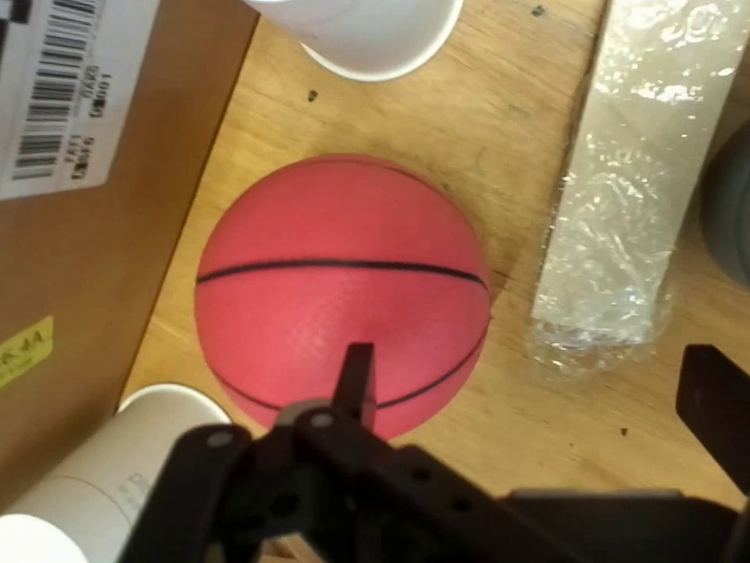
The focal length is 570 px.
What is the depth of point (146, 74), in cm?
21.9
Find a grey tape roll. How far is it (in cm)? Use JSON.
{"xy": [732, 204], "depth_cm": 22.1}
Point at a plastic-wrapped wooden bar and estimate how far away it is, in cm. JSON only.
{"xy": [622, 195], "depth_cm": 25.8}
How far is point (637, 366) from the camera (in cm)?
28.7
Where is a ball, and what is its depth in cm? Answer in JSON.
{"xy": [341, 303], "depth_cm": 18.6}
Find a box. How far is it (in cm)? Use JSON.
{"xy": [35, 267], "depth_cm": 21.5}
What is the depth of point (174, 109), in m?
0.249
